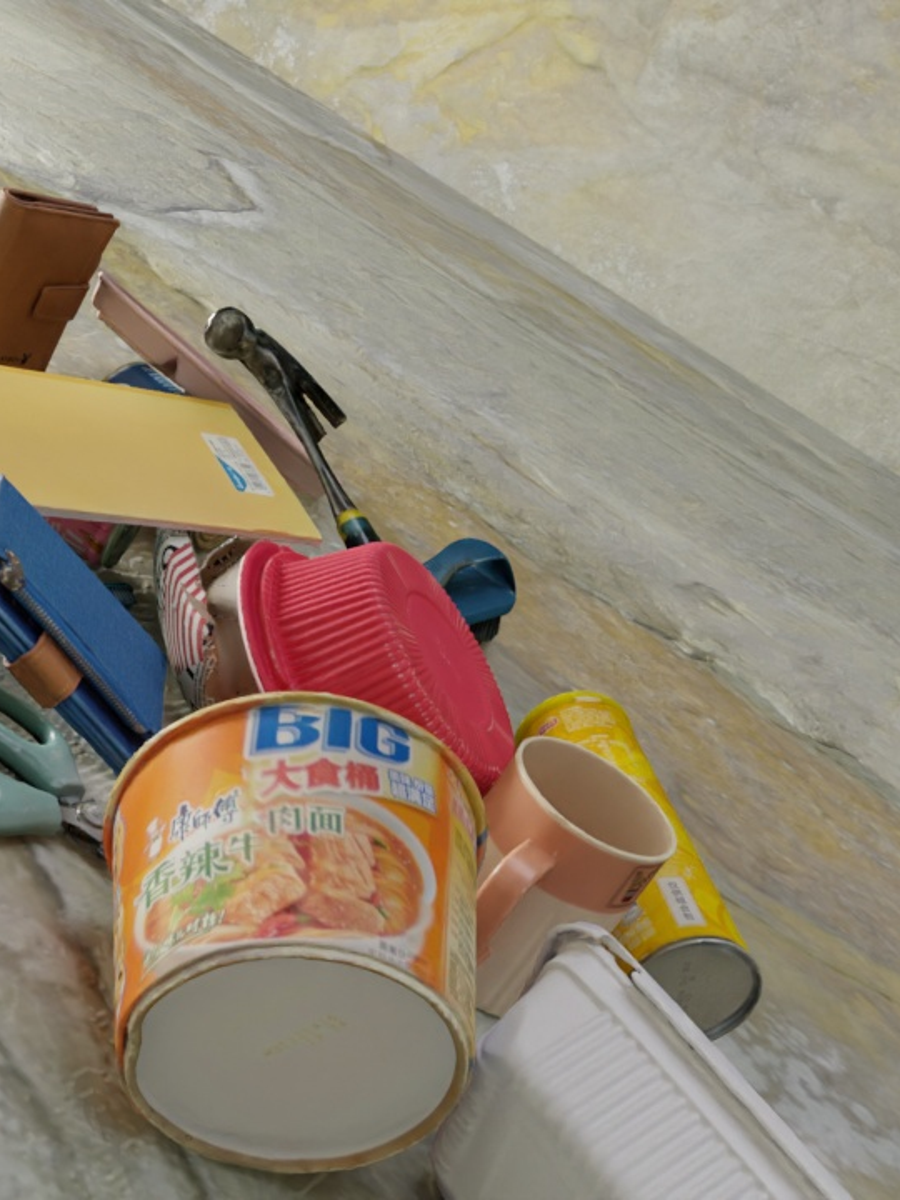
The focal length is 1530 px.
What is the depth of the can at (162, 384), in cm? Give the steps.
Edge pixels: (123, 365), (218, 537)
True size across the line of sight ≈ 12.5 cm
Size in the image = √((218 - 123)² + (537 - 365)²) = 196 px
Depth = focal length · true size / size in the image = 1530 · 12.5 / 196 = 97.6 cm
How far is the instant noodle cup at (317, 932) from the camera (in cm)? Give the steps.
Edge pixels: (292, 692), (292, 1172)
True size across the line of sight ≈ 17.4 cm
Size in the image = 1172 - 692 = 480 px
Depth = focal length · true size / size in the image = 1530 · 17.4 / 480 = 55.5 cm
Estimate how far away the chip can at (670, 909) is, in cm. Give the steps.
Edge pixels: (555, 694), (730, 1032)
True size across the line of sight ≈ 20.2 cm
Size in the image = √((730 - 555)² + (1032 - 694)²) = 381 px
Depth = focal length · true size / size in the image = 1530 · 20.2 / 381 = 81.1 cm
